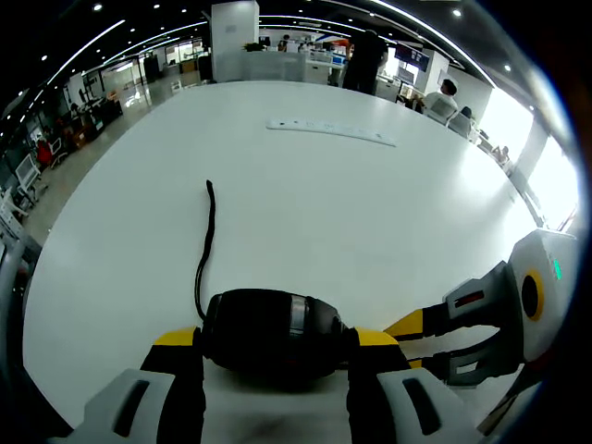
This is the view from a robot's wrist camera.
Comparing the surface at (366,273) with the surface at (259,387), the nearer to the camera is the surface at (259,387).
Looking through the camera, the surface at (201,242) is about 19.7 cm away.
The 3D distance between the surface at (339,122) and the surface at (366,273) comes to 36.7 cm.
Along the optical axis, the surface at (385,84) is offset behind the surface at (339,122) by 214.3 cm.
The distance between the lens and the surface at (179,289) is 16.6 cm.
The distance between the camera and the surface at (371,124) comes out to 41.1 cm.
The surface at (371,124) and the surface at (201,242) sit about 47.8 cm from each other.
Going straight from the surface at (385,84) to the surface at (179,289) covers 424.6 cm.
